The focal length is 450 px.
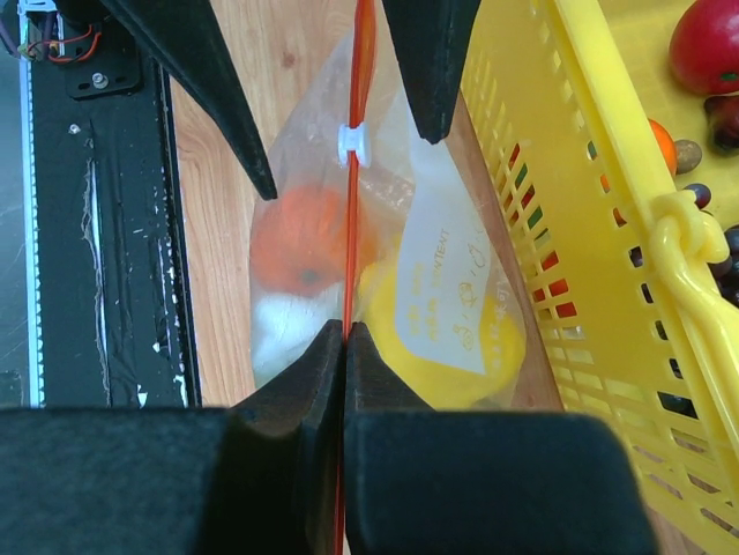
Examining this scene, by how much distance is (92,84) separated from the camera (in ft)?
1.386

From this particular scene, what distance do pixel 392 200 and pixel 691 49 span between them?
340mm

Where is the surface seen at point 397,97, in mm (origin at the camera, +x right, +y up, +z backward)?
(14, 77, -195)

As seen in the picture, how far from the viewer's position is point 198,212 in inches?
15.71

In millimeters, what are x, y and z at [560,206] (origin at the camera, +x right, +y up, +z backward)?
(106, 37, -243)

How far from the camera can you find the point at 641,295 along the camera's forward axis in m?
0.185

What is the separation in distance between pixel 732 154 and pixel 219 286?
1.475 feet

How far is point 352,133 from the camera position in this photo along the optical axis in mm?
150

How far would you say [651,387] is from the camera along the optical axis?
196 millimetres

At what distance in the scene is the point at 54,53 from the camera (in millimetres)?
434

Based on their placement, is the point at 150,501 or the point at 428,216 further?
the point at 428,216

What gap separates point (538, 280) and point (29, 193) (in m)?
0.446

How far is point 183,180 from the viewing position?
40.6 cm

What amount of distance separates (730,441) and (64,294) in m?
0.450

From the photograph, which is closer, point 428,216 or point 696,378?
point 696,378

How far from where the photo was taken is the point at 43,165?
0.410 metres

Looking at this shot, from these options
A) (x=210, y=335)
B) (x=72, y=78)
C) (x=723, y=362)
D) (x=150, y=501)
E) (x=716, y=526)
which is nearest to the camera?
(x=150, y=501)

